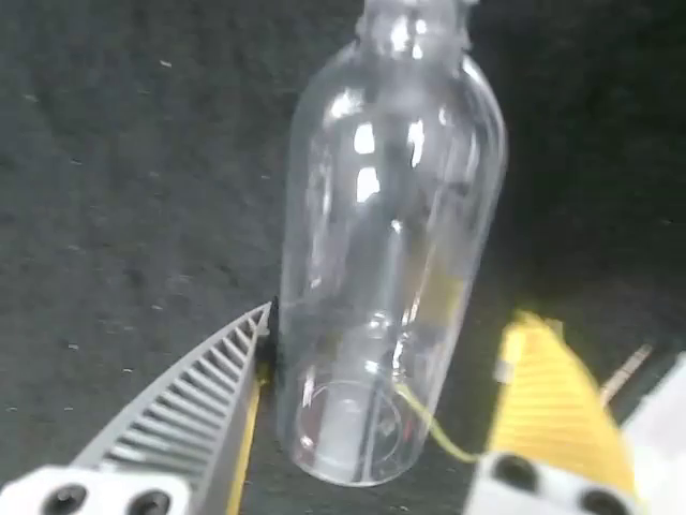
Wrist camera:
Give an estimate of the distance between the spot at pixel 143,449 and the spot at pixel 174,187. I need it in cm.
8.7 cm
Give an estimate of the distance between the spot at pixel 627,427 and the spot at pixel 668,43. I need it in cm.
9.9 cm
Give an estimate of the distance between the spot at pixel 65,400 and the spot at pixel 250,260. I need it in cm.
11.4 cm
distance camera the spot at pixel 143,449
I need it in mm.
84 mm
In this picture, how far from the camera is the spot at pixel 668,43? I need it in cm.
10.4 cm
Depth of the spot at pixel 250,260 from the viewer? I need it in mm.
152 mm
